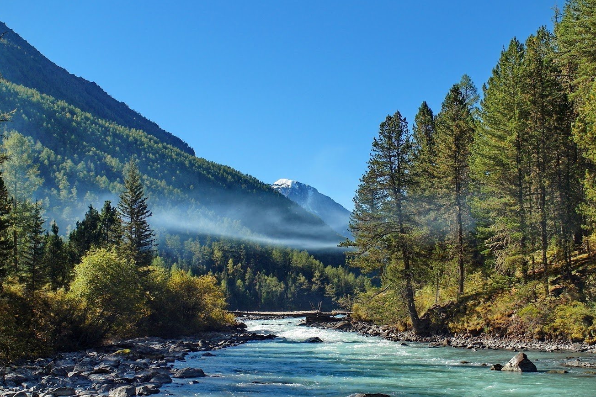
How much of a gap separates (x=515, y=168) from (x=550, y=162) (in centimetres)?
390

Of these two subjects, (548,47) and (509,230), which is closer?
(509,230)

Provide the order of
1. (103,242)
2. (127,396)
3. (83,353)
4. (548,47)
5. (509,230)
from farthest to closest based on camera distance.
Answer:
(103,242), (548,47), (509,230), (83,353), (127,396)

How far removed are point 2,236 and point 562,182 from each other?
4194 cm

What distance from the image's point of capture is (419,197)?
42878 millimetres

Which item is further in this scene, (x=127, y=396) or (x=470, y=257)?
(x=470, y=257)

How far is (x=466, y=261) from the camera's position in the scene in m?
44.5

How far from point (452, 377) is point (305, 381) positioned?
6.55 metres

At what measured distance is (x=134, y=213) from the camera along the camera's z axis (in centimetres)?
6317

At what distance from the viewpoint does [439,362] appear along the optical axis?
2531 centimetres

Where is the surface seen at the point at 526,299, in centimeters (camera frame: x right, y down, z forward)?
(1622, 716, 3282)

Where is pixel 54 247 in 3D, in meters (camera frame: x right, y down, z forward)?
(-28.10, 5.73, 54.94)

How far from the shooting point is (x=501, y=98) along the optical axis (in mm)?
36824

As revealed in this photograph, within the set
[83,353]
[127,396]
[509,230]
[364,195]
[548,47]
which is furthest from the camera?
[548,47]

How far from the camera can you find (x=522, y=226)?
34.2 metres

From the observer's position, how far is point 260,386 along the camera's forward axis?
20.2 metres

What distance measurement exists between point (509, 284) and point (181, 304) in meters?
32.7

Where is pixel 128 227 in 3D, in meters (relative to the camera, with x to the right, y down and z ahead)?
(-21.79, 3.79, 61.08)

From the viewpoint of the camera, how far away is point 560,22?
4522 centimetres

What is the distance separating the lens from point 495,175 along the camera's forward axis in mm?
37355

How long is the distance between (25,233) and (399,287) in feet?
143

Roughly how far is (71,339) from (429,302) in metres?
30.0

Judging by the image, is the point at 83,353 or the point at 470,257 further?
the point at 470,257
